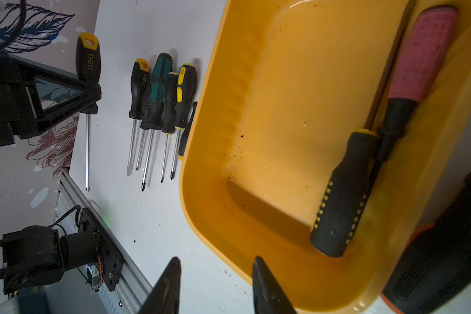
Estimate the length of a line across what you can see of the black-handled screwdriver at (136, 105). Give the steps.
Real span ~ 19.4 cm
Endpoints: (127, 175), (142, 59)
Span in the image = sqrt((142 - 127)**2 + (175 - 59)**2) = 117 px
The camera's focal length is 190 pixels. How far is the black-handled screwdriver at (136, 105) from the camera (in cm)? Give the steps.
Depth = focal length * real span / span in the image = 190 * 19.4 / 117 = 31.5 cm
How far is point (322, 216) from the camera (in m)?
0.149
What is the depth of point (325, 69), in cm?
17.6
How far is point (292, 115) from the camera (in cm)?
19.1
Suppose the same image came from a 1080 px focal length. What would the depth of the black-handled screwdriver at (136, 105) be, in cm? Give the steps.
Depth = focal length * real span / span in the image = 1080 * 19.4 / 117 = 179.1 cm
